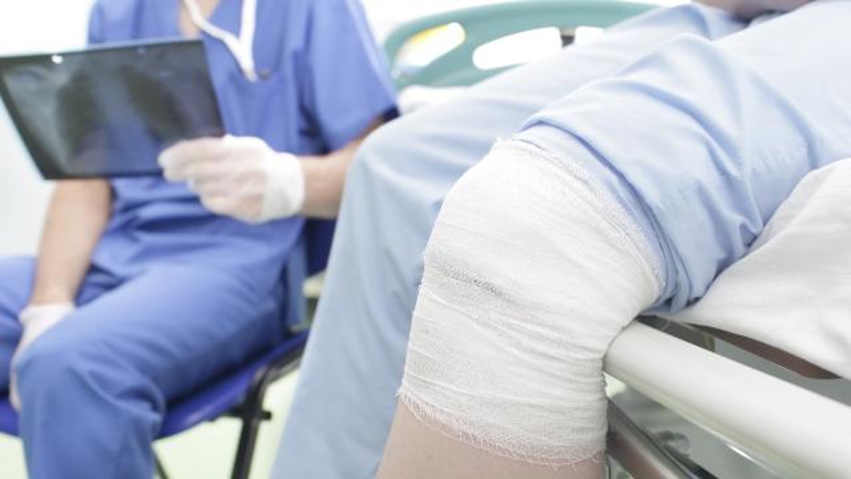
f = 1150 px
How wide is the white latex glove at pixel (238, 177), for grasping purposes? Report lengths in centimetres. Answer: Approximately 9.1 cm.
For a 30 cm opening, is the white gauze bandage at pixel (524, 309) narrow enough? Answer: Yes.
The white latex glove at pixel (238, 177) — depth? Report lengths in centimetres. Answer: Approximately 131.7 cm.
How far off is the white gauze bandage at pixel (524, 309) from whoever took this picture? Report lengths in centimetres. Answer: Approximately 80.1 cm.
